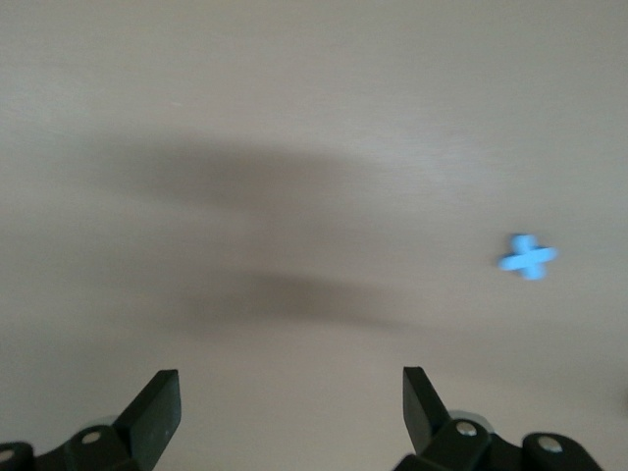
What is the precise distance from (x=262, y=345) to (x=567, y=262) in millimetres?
206

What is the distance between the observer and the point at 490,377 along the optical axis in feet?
0.842

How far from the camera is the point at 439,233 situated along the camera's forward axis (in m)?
0.240

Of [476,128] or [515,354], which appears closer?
[476,128]

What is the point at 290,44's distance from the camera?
0.729 ft

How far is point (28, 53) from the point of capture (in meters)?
0.227

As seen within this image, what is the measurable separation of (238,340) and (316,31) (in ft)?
0.655

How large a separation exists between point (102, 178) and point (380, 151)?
0.575 feet

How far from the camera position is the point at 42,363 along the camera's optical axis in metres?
0.263

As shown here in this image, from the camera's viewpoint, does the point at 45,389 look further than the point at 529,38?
Yes

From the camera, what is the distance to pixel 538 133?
0.227 m

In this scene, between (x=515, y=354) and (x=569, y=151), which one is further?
(x=515, y=354)

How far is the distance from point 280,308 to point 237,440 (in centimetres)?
10.5

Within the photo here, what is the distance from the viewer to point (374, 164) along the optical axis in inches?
9.18

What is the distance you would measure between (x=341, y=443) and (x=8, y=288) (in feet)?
0.827

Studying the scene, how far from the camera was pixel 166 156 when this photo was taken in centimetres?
23.6

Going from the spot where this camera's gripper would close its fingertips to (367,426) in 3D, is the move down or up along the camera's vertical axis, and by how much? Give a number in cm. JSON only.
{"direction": "down", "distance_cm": 7.3}

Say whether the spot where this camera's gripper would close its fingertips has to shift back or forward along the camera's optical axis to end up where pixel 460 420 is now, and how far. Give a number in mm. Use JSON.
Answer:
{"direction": "back", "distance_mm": 56}

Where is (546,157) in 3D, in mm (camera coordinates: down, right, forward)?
(-49, 140, 230)

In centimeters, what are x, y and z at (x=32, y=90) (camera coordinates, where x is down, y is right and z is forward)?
(-9.0, -17.4, 23.1)

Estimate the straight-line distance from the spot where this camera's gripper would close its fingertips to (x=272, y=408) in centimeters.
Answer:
11.9

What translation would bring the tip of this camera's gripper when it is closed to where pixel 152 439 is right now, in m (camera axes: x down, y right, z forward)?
(0.006, -0.043, -0.041)

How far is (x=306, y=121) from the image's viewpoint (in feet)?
0.754

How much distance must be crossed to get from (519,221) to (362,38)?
0.482 feet

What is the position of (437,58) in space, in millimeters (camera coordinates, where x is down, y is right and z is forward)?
(-105, 71, 221)
